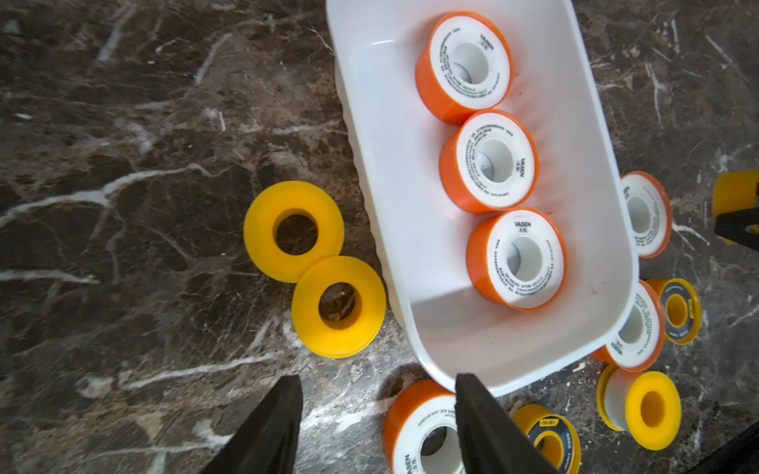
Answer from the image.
[INFO] Hand cam up/down from the gripper axis for the spool at pixel (465,73): up
[INFO] side offset from the gripper to the white storage box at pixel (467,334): right by 0.067 m
[INFO] side offset from the gripper to the spool at pixel (465,73): right by 0.070 m
